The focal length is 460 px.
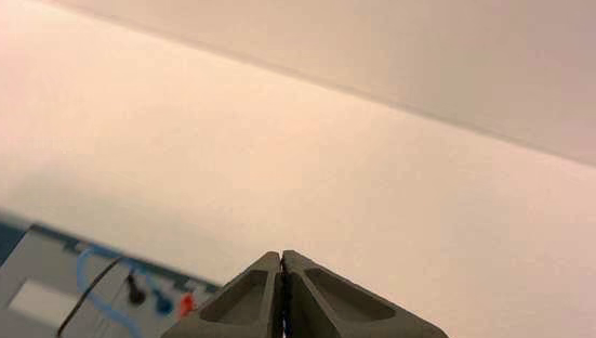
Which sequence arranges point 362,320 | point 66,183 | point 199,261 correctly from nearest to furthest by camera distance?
point 362,320
point 199,261
point 66,183

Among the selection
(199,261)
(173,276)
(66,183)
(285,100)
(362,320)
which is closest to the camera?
(362,320)

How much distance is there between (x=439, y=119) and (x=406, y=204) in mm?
153

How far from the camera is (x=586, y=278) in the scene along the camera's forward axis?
1.608 ft

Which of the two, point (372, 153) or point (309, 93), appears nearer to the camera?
point (372, 153)

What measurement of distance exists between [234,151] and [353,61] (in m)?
0.198

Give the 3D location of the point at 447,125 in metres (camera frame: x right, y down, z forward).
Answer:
(0.190, -0.056, 0.617)

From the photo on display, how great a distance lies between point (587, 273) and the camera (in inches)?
19.50

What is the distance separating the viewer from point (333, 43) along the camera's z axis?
60.3cm

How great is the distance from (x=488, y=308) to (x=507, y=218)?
118 mm

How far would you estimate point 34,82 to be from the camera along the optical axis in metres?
0.597

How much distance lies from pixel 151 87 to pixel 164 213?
21.0 cm

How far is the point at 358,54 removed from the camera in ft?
1.976

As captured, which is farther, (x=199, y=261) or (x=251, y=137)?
(x=251, y=137)

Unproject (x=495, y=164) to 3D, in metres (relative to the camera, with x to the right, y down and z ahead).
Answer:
(0.237, -0.005, 0.582)

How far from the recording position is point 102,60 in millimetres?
638

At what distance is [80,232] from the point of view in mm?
460

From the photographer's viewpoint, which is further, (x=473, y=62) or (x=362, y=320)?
(x=473, y=62)

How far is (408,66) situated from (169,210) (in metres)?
0.339

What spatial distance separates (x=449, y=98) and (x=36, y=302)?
511 millimetres

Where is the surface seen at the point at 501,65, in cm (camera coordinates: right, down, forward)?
(23.0, -11.7, 55.4)

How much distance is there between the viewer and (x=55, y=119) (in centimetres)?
55.6

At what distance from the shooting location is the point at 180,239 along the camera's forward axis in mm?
467
